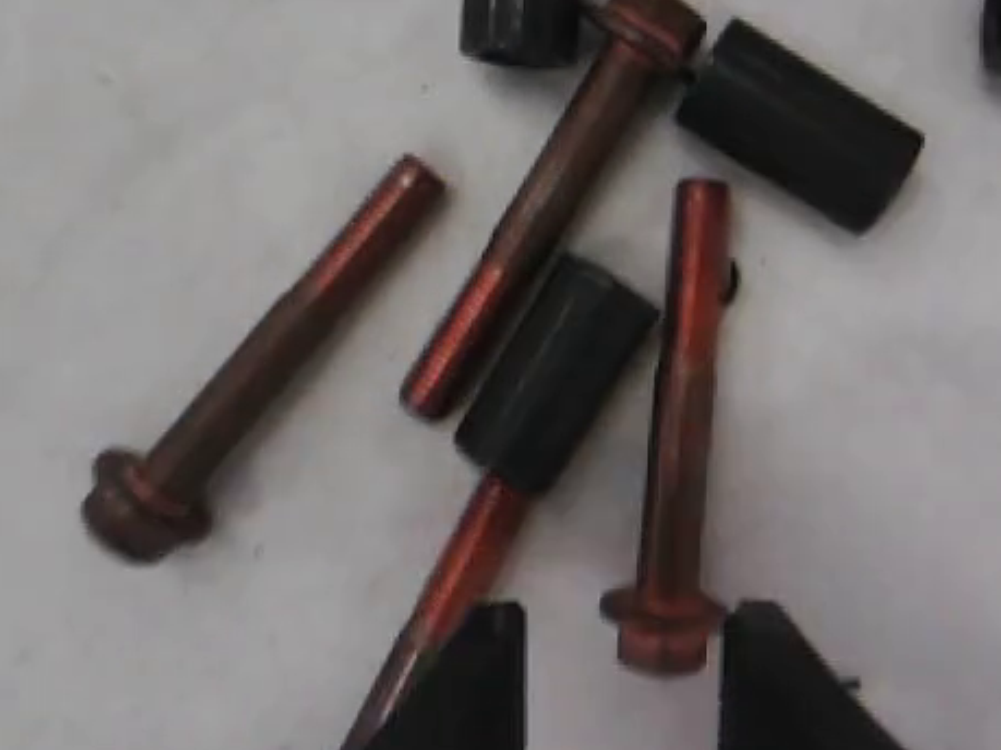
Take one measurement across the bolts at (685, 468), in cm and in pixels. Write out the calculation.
True size ≈ 7.2 cm
Endpoints: (649, 671), (732, 212)
Apparent size = √((732 − 649)² + (671 − 212)²) = 466 px
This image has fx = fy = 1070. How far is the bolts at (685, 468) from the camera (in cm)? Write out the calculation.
Distance = focal length × true size / apparent size = 1070 × 7.2 / 466 = 16.5 cm
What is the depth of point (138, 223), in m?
0.172
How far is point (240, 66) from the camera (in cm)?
17.0
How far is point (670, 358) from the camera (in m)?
0.165
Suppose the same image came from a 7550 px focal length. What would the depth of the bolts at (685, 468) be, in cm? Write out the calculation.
Distance = focal length × true size / apparent size = 7550 × 7.2 / 466 = 116.7 cm
